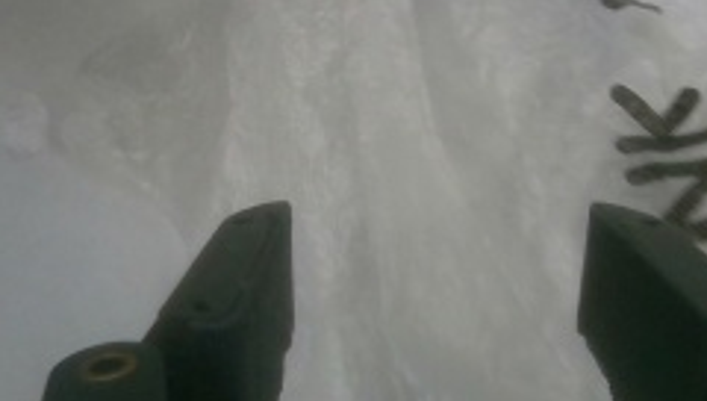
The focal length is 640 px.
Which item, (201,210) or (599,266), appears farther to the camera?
(201,210)

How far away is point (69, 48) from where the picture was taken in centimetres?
20.5

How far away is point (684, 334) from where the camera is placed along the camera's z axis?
7.0 cm

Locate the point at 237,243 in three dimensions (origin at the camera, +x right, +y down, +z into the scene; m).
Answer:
(-0.016, 0.006, 0.089)

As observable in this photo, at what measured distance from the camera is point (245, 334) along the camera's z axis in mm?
72

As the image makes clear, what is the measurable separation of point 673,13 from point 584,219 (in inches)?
3.24

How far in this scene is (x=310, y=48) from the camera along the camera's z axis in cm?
19.9

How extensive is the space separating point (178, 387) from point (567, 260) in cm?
11.5

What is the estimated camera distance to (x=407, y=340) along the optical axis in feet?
0.50

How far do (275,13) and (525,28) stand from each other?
3.12 inches

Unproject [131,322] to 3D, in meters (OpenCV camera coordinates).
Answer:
(-0.057, 0.031, 0.166)

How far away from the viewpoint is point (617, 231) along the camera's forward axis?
0.283 ft

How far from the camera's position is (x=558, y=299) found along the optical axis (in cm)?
15.4

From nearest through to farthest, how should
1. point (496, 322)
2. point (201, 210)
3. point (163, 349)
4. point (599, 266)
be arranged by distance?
point (163, 349), point (599, 266), point (496, 322), point (201, 210)

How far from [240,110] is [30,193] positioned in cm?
6.3

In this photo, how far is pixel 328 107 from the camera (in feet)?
0.62

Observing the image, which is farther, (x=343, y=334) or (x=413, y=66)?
(x=413, y=66)

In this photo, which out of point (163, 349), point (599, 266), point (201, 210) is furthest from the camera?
point (201, 210)

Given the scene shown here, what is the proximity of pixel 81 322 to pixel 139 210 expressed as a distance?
3.3 cm

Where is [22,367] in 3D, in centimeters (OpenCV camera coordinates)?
(-8.3, 4.2, 16.3)

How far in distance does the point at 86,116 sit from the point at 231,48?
0.156ft

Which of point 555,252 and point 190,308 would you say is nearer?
point 190,308

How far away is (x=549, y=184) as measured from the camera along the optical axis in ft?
0.56
